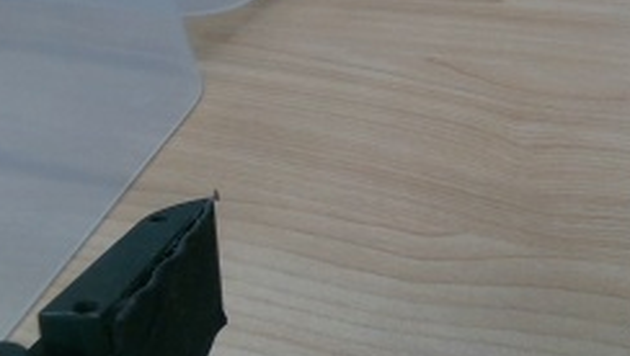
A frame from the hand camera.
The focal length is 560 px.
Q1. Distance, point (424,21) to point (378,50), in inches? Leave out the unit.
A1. 1.3

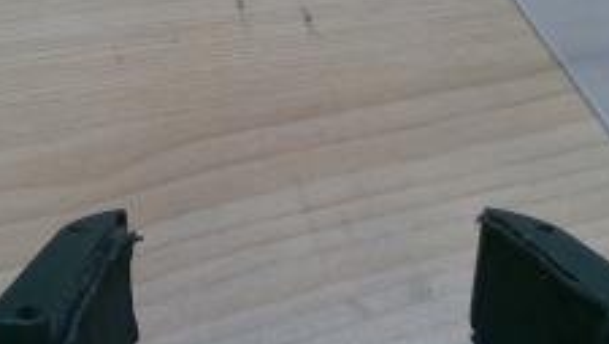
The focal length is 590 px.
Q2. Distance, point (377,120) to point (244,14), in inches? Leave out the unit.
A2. 2.5

